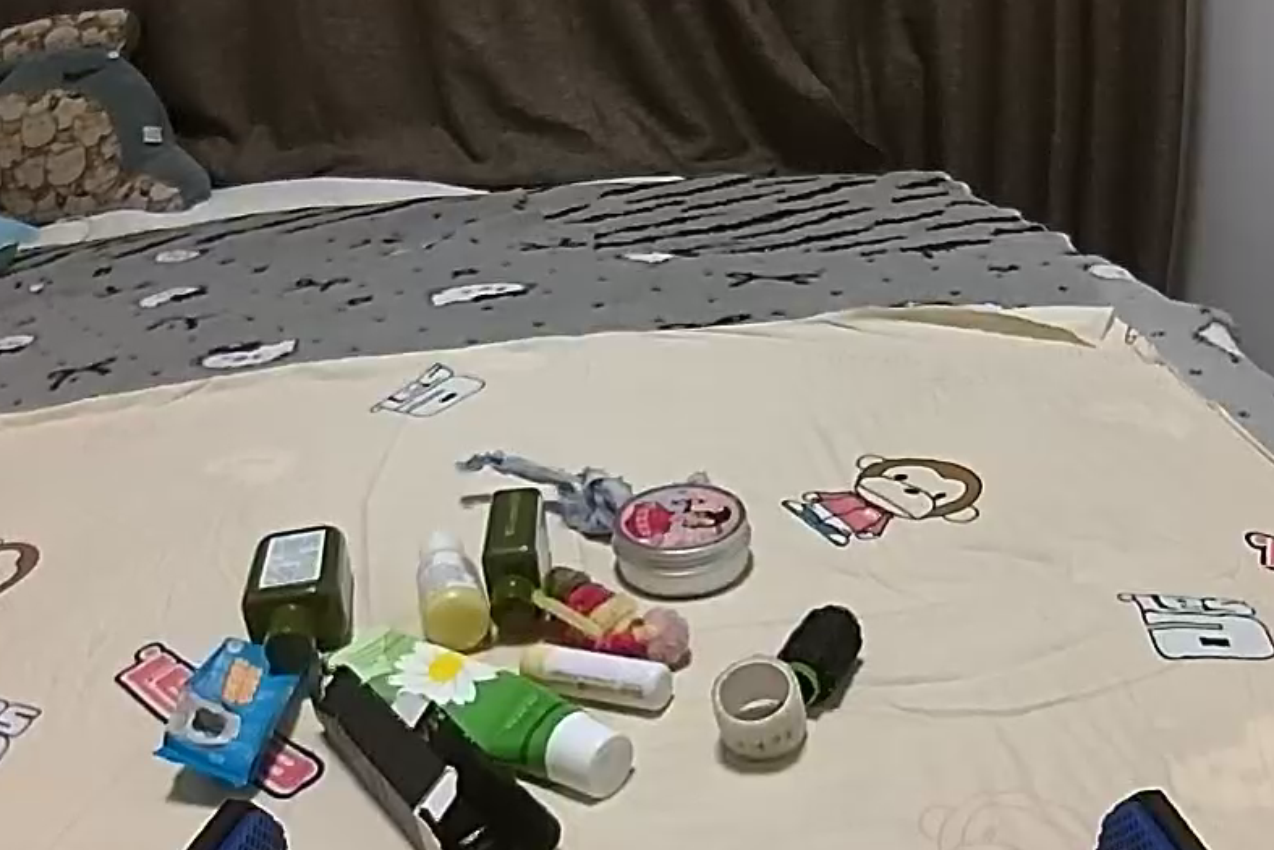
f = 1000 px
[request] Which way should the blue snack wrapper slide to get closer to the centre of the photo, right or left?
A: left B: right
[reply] B
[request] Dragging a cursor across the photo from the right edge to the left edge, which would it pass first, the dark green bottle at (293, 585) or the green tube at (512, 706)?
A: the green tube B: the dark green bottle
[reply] A
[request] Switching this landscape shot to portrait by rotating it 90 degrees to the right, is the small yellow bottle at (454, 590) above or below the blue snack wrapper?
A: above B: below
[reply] B
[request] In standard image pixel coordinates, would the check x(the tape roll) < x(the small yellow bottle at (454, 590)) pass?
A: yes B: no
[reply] B
